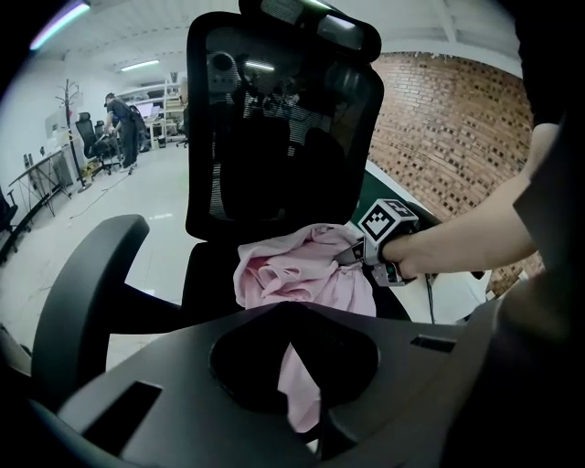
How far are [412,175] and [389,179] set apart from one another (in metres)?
0.324

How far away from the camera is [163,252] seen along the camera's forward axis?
2.432 feet

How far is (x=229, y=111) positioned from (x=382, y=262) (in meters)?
0.401

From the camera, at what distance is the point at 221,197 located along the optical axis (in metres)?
0.282

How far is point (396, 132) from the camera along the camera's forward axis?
134.5 centimetres

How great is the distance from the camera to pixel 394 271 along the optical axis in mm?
199

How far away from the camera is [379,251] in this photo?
0.215 metres

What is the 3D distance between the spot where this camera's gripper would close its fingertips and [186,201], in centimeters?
157.5

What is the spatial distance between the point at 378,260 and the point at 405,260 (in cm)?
4.6

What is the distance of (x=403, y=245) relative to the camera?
18.4 centimetres

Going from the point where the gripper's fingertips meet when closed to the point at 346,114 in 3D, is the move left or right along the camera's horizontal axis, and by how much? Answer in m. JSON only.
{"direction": "right", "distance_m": 0.139}

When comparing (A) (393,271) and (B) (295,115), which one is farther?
(B) (295,115)

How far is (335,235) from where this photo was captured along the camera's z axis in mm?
363

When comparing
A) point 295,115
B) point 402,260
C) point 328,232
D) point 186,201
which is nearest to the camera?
point 402,260

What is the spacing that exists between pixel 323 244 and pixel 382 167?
6.652 ft

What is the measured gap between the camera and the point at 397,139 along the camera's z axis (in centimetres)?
136.7

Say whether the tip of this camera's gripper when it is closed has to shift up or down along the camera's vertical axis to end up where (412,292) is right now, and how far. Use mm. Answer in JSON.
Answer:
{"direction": "down", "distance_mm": 486}

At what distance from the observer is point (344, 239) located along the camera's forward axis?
1.191 ft

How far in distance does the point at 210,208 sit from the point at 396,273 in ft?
1.283

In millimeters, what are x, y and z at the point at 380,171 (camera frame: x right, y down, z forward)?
(1179, -771, 1515)

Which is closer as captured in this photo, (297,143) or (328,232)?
(297,143)

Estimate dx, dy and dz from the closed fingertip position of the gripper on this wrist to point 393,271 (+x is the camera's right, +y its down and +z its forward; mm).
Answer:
(172, 18, 91)

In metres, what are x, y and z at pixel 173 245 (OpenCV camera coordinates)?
(-0.830, 0.105, 0.810)

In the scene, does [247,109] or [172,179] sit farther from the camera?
[172,179]

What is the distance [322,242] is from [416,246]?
0.698ft

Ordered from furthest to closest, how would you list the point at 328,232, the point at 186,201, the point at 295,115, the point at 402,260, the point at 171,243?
the point at 186,201 → the point at 171,243 → the point at 328,232 → the point at 295,115 → the point at 402,260

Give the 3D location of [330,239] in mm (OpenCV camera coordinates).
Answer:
(107, 24, 353)
